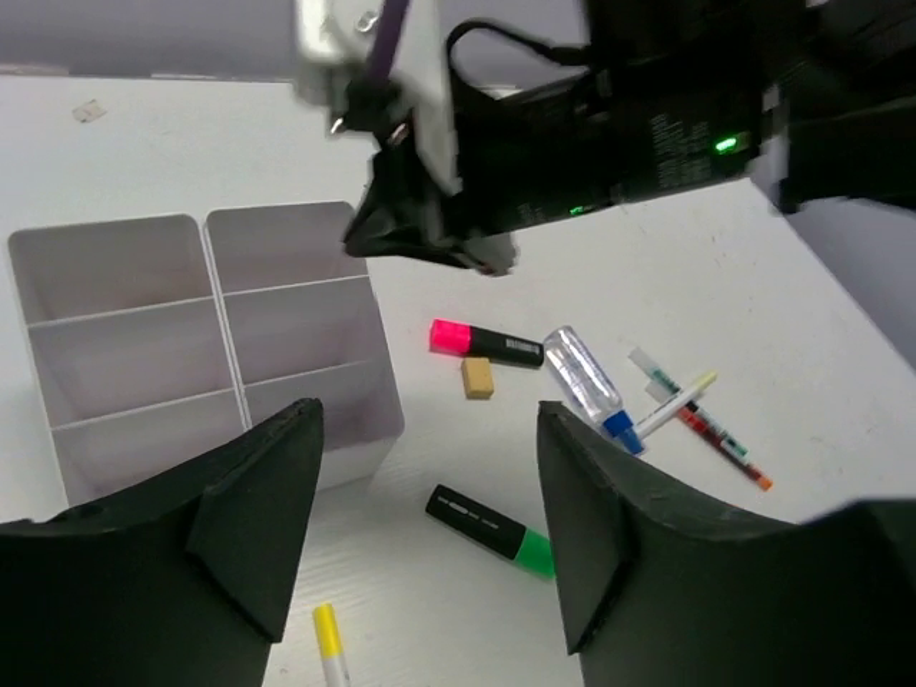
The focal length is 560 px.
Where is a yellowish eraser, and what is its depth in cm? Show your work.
Position in the image: (475, 368)
Endpoints: (478, 358), (478, 398)
Size in pixels = 398 - 358 = 40 px
Actual size ≈ 3.5 cm
Depth = focal length × actual size / size in pixels = 560 × 3.5 / 40 = 49.0 cm
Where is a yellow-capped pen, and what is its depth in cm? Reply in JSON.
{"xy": [325, 623], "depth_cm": 35.1}
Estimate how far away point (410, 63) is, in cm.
16.8
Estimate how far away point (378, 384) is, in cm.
38.8
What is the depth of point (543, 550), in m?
0.407
